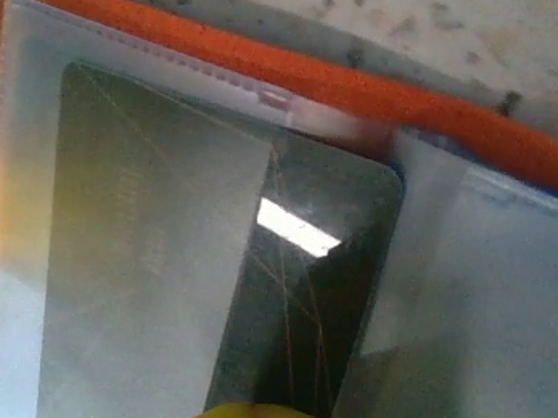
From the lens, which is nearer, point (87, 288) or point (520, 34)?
point (520, 34)

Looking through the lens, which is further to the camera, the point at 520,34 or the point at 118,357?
the point at 118,357

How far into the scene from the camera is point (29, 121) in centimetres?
10.5

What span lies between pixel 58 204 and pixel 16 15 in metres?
0.032

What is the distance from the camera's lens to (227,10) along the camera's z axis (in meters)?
0.089

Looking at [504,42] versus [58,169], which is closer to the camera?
[504,42]

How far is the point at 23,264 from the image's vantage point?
0.114 metres

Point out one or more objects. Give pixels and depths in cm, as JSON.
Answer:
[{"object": "bright glint", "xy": [298, 229], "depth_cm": 8.7}]

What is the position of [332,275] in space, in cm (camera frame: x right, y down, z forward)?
(0.7, 0.9, 8.6)

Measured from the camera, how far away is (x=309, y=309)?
0.291 ft

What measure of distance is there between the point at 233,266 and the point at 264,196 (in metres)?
0.012

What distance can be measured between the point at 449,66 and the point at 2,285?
0.297 ft

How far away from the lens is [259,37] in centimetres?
8.8

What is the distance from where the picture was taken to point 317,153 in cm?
8.3

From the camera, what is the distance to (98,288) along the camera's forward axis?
4.20 inches

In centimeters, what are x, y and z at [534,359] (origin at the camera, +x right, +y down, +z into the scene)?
(3.1, 1.8, 7.8)

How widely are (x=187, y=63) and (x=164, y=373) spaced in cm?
5.1

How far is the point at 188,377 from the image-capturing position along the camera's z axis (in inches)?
4.00
